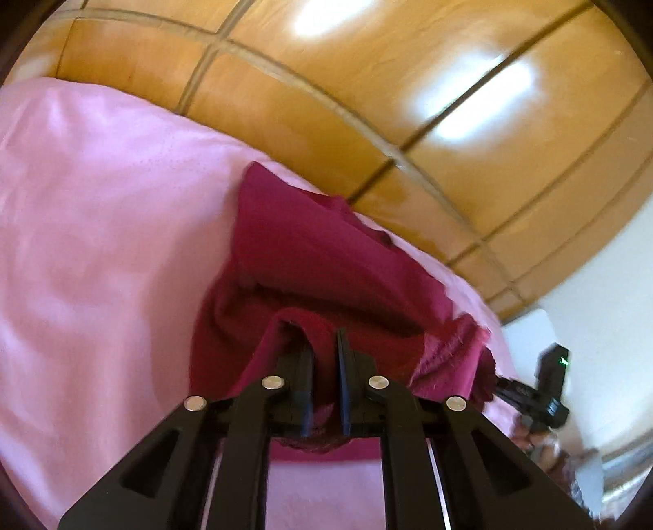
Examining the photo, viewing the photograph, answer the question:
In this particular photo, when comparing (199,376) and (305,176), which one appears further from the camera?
(305,176)

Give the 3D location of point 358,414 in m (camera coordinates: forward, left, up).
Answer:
(0.067, -0.009, -0.043)

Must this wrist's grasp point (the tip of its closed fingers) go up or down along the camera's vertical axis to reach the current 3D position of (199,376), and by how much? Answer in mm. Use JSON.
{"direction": "down", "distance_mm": 33}

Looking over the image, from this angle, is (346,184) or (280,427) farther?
(346,184)

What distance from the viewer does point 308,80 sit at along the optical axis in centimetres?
30.7

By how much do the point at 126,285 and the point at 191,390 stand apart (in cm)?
8.7

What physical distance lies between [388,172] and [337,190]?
10.5 cm

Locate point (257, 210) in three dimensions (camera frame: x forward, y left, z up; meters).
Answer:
(0.227, 0.067, 0.058)

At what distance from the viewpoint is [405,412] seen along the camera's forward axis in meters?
0.062

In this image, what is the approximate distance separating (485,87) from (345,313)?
1.570 feet

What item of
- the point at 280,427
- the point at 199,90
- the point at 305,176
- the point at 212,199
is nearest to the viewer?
the point at 280,427

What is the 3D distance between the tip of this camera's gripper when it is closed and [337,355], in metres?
0.032

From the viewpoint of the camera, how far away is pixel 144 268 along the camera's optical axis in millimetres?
152

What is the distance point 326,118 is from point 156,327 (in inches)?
15.10

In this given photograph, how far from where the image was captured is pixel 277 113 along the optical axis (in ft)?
1.126

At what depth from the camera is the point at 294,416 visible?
0.215 ft

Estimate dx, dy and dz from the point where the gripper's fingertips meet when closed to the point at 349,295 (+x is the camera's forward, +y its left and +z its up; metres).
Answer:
(0.104, -0.020, 0.012)

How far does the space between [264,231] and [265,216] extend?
0.019 m

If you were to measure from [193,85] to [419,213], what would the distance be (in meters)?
0.516

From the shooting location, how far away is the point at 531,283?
76.7 cm

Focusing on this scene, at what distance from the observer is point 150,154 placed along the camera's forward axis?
0.663 ft

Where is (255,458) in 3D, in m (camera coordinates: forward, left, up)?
(0.046, 0.017, -0.045)

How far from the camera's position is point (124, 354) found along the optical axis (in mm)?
112

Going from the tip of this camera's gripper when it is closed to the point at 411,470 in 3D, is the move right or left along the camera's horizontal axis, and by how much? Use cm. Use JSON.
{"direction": "right", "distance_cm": 2.0}

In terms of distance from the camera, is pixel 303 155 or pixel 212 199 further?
pixel 303 155

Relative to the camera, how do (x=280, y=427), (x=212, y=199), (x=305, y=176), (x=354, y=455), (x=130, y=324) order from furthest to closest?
(x=305, y=176) → (x=212, y=199) → (x=354, y=455) → (x=130, y=324) → (x=280, y=427)

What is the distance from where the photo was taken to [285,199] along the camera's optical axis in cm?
25.3
